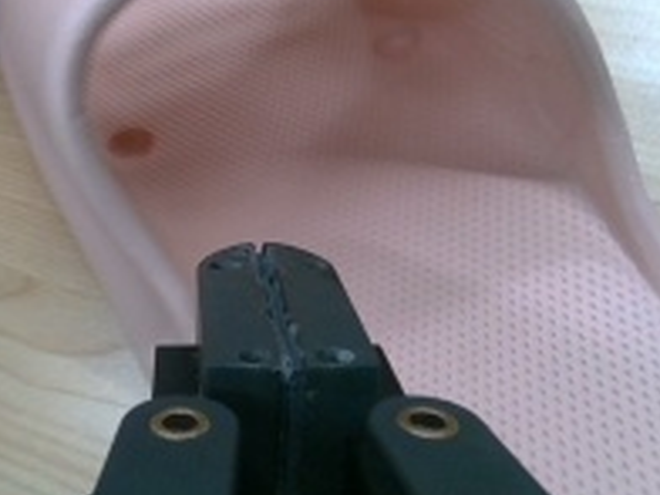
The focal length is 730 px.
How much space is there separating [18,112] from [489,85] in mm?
122

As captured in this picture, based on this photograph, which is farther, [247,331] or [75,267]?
[75,267]

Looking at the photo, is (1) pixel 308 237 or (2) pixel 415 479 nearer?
(2) pixel 415 479

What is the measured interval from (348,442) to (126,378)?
0.296 ft

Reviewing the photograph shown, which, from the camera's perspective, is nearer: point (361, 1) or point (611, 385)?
point (611, 385)

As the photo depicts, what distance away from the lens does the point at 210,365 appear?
0.078 metres

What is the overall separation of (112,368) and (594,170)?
114mm

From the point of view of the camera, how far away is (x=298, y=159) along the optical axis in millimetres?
183

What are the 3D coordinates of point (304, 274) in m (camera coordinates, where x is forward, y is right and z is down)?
(0.103, -0.004, 0.004)

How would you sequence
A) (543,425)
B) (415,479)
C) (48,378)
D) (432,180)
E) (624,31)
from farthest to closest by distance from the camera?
(624,31), (432,180), (48,378), (543,425), (415,479)

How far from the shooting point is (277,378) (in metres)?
0.079

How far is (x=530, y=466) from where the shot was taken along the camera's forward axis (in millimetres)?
124

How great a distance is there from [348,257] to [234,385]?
0.093 metres

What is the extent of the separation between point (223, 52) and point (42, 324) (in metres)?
0.087

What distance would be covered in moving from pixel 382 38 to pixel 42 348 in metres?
0.114

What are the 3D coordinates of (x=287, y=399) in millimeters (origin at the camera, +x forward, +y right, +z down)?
(78, -5, 16)

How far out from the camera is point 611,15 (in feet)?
0.663

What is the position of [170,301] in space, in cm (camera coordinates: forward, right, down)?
(13.1, -2.9, 1.0)

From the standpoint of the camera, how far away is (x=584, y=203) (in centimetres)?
17.1

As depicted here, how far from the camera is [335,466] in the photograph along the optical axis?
8.0 centimetres

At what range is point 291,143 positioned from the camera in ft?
0.607

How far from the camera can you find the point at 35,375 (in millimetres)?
158

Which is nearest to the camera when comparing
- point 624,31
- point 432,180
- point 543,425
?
point 543,425
